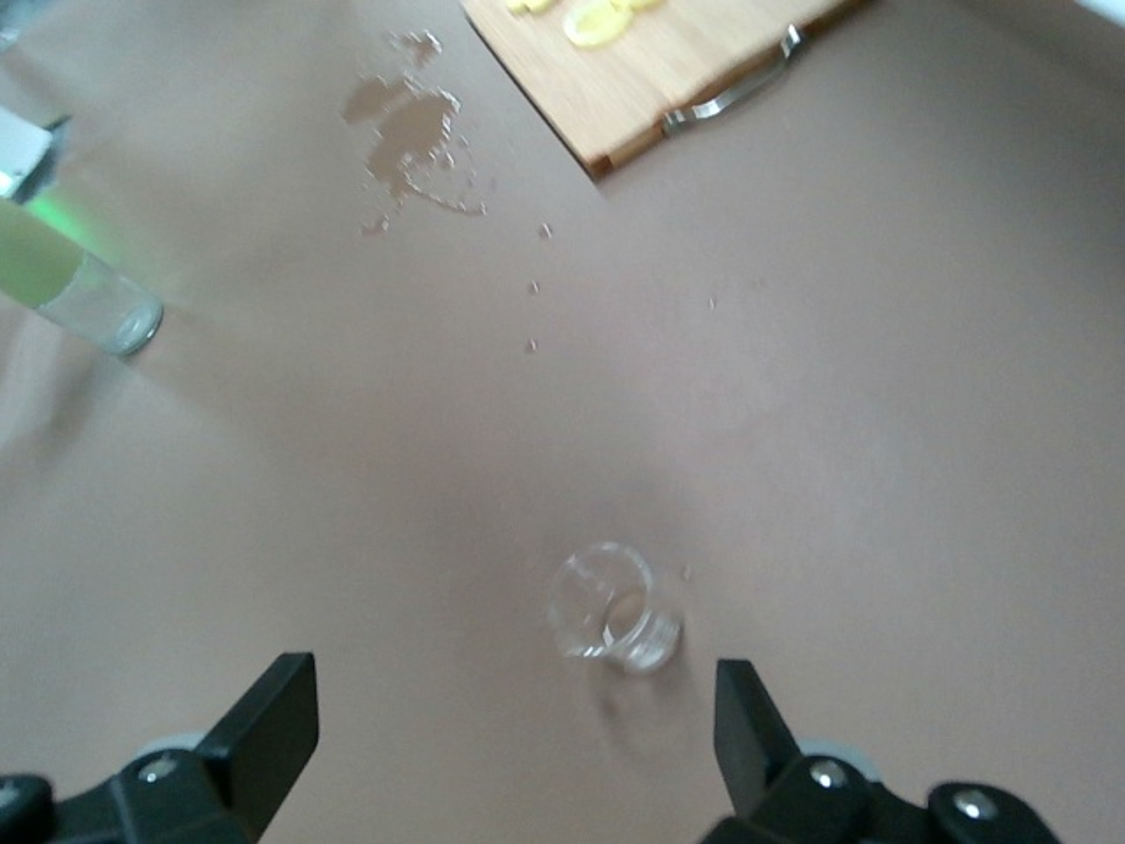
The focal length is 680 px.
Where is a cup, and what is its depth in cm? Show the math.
Pixel: (607, 607)
Endpoints: (575, 556), (641, 672)
Apparent size = √((641 - 575)² + (672 - 556)²) = 133 px
Actual size ≈ 7.1 cm
Distance from the camera = focal length × actual size / apparent size = 680 × 7.1 / 133 = 36.3 cm
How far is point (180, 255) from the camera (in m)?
0.716
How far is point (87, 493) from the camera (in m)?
0.586
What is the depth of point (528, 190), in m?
0.535
